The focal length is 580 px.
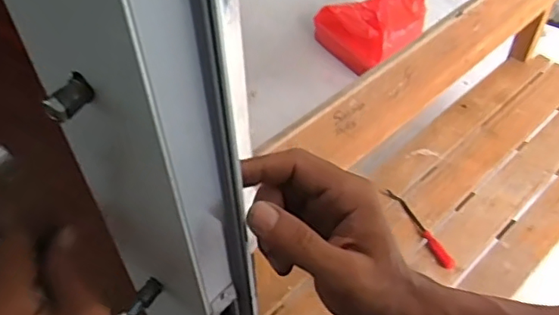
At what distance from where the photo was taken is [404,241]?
1.202 metres

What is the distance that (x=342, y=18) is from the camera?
2.145m

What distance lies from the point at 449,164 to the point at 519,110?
287 mm

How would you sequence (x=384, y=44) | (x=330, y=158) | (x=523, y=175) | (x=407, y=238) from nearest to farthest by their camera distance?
(x=330, y=158) < (x=407, y=238) < (x=523, y=175) < (x=384, y=44)

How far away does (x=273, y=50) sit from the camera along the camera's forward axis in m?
2.107

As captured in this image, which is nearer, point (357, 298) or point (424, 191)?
point (357, 298)

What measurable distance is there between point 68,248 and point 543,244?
109.3 cm

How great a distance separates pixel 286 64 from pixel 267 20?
0.696 feet

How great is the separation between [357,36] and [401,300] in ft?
6.110

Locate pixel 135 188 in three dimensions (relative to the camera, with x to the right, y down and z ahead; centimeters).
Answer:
(-9.1, 1.9, 36.2)

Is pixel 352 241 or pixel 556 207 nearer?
pixel 352 241

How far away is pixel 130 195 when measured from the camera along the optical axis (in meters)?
0.367

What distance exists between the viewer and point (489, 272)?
45.33 inches

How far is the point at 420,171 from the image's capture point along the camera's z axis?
133.9 cm

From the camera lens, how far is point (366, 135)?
1.037 metres

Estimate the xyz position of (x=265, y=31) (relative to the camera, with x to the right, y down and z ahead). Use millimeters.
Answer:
(-52, -469, 2145)

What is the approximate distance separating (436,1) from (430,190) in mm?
1510

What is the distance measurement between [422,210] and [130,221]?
3.193 feet

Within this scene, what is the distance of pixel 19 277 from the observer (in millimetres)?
325

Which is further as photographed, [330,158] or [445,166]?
[445,166]

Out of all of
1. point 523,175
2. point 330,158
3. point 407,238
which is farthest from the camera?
point 523,175

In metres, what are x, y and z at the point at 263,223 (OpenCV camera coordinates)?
(-0.009, 0.037, 0.324)

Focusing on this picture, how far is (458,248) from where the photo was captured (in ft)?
3.895
